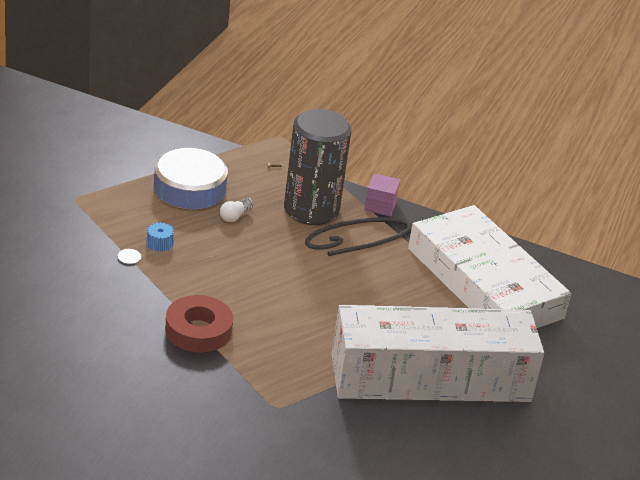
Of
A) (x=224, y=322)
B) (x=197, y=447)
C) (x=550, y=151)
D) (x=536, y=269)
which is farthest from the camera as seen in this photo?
(x=550, y=151)

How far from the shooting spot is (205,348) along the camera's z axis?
5.101ft

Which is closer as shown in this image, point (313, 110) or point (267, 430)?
point (267, 430)

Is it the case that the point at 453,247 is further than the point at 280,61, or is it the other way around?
the point at 280,61

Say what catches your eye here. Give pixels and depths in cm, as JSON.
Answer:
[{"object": "can", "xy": [190, 179], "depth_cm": 174.1}, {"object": "gear", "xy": [160, 237], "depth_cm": 167.3}]

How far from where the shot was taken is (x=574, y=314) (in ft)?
5.501

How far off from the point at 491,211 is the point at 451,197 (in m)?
0.093

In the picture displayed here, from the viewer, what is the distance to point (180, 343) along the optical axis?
1.555 m

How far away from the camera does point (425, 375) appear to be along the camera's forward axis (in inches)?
59.64

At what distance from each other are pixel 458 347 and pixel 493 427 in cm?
9.0

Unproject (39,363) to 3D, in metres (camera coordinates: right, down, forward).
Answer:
(-0.281, 0.124, 1.517)

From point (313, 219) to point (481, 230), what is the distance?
0.193 m

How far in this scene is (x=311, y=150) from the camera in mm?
1692

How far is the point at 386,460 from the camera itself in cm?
146.1

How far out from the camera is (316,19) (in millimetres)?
3862

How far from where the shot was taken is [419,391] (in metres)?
1.527

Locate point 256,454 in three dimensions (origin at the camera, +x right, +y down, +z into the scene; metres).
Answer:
(-0.061, 0.205, 1.448)

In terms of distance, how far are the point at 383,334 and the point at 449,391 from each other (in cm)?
9.4
